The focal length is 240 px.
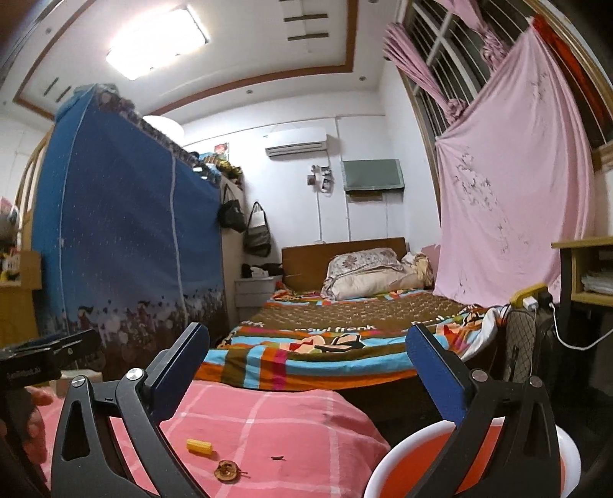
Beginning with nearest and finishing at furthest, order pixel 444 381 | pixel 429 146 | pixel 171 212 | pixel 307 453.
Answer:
pixel 444 381, pixel 307 453, pixel 171 212, pixel 429 146

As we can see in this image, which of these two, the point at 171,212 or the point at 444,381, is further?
the point at 171,212

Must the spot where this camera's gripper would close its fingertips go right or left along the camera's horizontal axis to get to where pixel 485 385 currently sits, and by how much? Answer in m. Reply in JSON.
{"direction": "right", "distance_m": 0.061}

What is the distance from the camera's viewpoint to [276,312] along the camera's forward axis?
64.21 inches

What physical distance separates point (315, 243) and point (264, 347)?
6.623ft

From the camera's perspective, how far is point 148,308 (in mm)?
984

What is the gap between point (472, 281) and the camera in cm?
121.5

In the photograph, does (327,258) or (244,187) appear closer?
(327,258)

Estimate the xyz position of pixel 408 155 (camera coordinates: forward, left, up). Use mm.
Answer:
(2234, -1136, 1093)

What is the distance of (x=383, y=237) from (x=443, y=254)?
1.076 meters

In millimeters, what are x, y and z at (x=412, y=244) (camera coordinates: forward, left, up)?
(2458, -1216, 131)

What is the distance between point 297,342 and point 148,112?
3.963 meters

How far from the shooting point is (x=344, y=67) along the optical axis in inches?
92.40

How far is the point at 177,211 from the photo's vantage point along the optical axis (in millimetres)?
1346

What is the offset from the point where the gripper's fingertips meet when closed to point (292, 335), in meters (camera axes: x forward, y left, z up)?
(0.869, 0.054, -0.313)

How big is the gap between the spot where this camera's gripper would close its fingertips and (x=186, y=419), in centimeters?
27.5

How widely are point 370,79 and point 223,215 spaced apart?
2.702m

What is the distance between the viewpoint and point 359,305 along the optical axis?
5.386ft

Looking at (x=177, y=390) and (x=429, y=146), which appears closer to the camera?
(x=177, y=390)

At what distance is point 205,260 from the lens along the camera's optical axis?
167.8cm

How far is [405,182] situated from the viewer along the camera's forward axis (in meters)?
2.481

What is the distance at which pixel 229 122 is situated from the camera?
2.947 m

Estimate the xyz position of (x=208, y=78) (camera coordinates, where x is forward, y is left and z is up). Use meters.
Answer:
(2.325, 1.284, 2.392)

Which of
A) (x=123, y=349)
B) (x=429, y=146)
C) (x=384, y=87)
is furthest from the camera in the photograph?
(x=384, y=87)

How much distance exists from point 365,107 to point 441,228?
215.6cm

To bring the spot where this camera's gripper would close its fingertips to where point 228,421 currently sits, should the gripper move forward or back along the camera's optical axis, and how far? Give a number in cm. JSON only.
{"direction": "forward", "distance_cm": 11.2}

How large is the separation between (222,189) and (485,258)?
2.217m
